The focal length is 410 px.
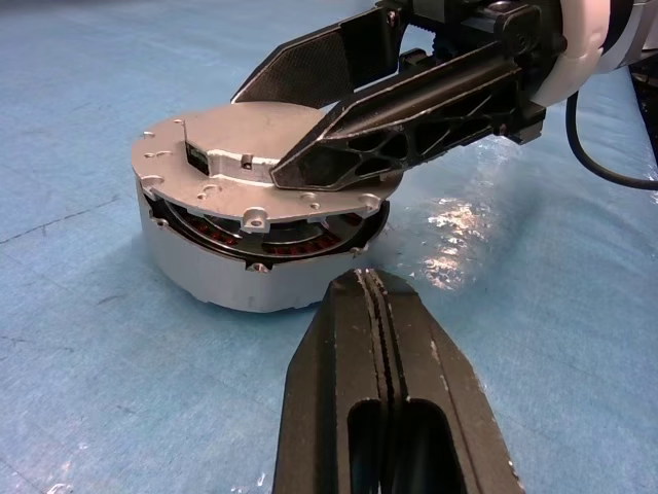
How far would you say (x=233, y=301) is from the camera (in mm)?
131

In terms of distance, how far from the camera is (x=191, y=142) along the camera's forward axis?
0.409 feet

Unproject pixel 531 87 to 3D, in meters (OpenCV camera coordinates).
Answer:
(0.064, -0.051, 0.127)

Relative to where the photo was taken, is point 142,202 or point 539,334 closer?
point 142,202

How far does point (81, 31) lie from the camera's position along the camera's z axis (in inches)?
14.70

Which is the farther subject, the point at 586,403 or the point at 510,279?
the point at 510,279

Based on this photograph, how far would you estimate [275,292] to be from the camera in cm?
13.1

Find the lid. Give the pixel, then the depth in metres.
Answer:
[258,153], 0.120 metres

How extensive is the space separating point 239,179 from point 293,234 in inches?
0.91

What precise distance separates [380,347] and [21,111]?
278mm

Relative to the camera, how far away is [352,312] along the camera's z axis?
75 mm

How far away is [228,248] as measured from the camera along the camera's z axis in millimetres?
120

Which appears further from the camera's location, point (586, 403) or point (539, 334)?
point (539, 334)

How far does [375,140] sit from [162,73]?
274 millimetres

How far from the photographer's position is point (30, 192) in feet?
0.598

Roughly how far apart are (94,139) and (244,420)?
0.626ft

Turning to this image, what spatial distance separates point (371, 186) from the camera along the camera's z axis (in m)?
0.119

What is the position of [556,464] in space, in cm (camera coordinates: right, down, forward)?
(6.6, 6.2, 11.6)
